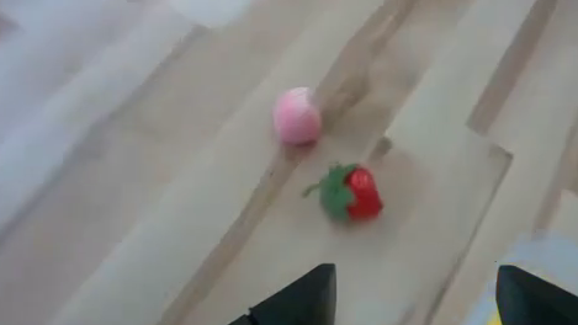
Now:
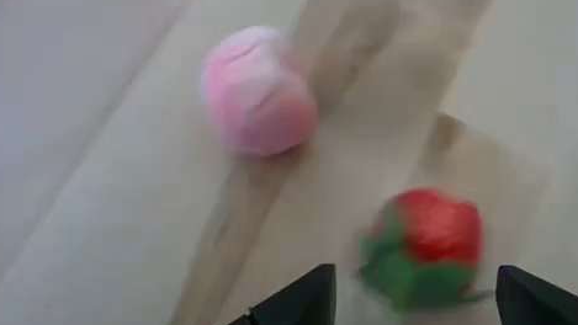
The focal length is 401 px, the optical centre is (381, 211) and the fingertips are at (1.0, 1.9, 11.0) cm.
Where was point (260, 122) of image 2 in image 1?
[297, 127]
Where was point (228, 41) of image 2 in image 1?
[289, 91]
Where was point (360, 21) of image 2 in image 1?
[351, 85]
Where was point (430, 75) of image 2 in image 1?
[381, 118]
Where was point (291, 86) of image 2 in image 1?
[312, 113]
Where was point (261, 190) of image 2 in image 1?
[290, 162]
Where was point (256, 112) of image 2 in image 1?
[296, 122]
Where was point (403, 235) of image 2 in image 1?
[345, 177]
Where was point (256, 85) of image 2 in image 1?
[298, 110]
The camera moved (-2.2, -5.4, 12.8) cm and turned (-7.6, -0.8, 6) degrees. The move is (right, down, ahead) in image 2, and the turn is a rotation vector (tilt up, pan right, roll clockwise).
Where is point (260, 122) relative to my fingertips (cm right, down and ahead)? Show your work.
Same point in image 1: (297, 127)
Lens distortion: small
Corrected for the turn = (297, 127) rotated by (7.6, 0.8, -6) degrees = (288, 79)
Shift in y = 79 - 122 = -43 px
Pixels from centre = 79 - 211 = -132 px
Depth = (focal length * move down - pixels from centre * move ahead) / shift = (401 * (-5.4) - (-132) * 12.8) / (-43) = (-2165.4 - (-1689.6)) / (-43) = -475.8 / (-43) = 11.1 cm
Right of the camera = (x - centre x) * depth / focal length = (260 - 381) * 11.1 / 401 = -3.3 cm
Down from the camera = (y - centre y) * depth / focal length = (122 - 211) * 11.1 / 401 = -2.5 cm
From the fingertips = (right, down, depth) - fingertips = (-3.3, -2.5, 11.1) - (1.0, 1.9, 11.0) = (-4.3, -4.4, 0.1) cm
Would closing now pinch that exact spot? no
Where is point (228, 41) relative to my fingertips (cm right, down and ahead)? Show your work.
Same point in image 1: (289, 91)
Lens distortion: small
Corrected for the turn = (289, 91) rotated by (7.6, 0.8, -6) degrees = (275, 42)
Shift in x = 275 - 228 = 47 px
Pixels from centre = 275 - 381 = -106 px
Depth = (focal length * move right - pixels from centre * move ahead) / shift = (401 * (-2.2) - (-106) * 12.8) / 47 = (-882.2 - (-1356.8)) / 47 = 474.6 / 47 = 10.1 cm
Right of the camera = (x - centre x) * depth / focal length = (228 - 381) * 10.1 / 401 = -3.9 cm
Down from the camera = (y - centre y) * depth / focal length = (41 - 211) * 10.1 / 401 = -4.3 cm
From the fingertips = (right, down, depth) - fingertips = (-3.9, -4.3, 10.1) - (1.0, 1.9, 11.0) = (-4.9, -6.2, -0.9) cm
Would closing now pinch that exact spot? no
